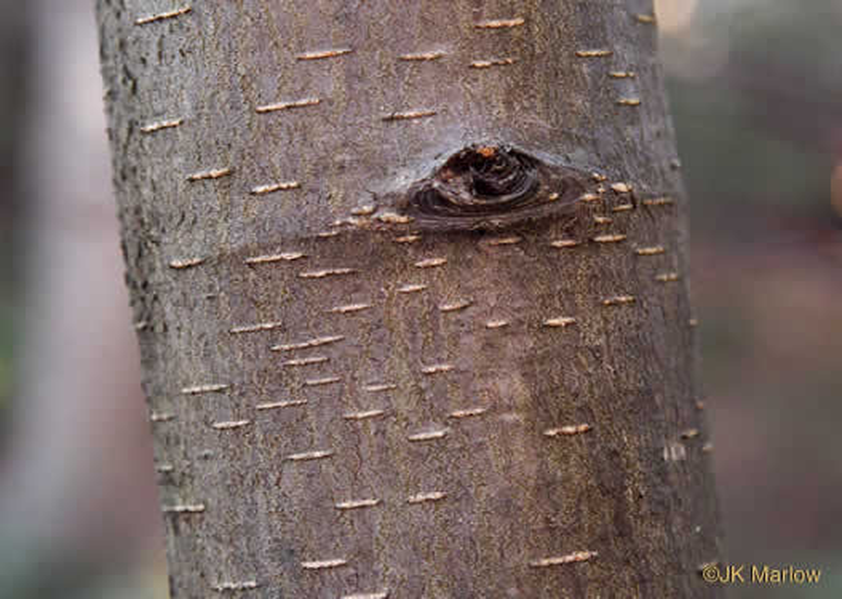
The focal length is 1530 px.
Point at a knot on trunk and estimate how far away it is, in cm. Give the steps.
Location: (491, 190)
Edge pixels: (400, 202), (585, 179)
Size in the image = √((585 - 400)² + (202 - 179)²) = 186 px
Real size ≈ 4.0 cm
Distance from the camera = focal length · real size / size in the image = 1530 · 4.0 / 186 = 32.9 cm
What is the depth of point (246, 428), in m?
0.341
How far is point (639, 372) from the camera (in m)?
0.347
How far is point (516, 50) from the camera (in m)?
0.337
